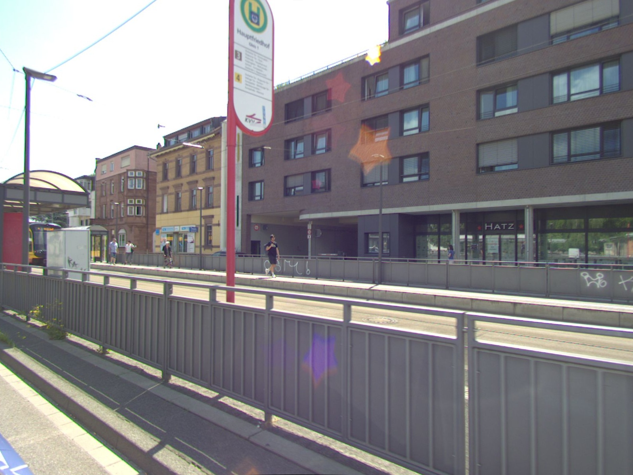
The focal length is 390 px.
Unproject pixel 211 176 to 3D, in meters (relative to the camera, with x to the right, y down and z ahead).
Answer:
(-10.56, -5.94, 39.12)

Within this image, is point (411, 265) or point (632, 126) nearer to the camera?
point (411, 265)

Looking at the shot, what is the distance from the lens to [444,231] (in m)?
25.4

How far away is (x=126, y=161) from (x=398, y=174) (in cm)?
4148

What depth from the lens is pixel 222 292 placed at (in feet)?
45.3

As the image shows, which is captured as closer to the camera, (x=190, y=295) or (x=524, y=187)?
(x=190, y=295)

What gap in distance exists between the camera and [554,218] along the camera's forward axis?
21.4 m

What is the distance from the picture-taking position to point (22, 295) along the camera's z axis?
675 cm

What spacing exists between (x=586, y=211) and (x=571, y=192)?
2.19m

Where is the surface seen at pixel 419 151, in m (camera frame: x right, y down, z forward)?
(6.26, -5.06, 24.29)

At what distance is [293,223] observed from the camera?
39.8 metres

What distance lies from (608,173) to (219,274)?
18068 millimetres

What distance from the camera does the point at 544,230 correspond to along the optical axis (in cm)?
2171

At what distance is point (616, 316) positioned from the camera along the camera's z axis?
8440 mm

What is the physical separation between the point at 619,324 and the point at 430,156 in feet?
55.0

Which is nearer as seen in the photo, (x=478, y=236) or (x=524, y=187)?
(x=524, y=187)

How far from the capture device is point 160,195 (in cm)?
4599

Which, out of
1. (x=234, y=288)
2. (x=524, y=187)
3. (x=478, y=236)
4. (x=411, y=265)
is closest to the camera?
(x=411, y=265)

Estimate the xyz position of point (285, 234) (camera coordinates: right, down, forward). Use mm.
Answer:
(-3094, -233, 39212)

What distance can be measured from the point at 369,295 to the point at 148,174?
47.5 meters

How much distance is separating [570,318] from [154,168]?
173ft

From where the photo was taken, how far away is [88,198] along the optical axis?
9.54 metres

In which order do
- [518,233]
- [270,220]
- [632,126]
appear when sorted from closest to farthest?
[632,126]
[518,233]
[270,220]
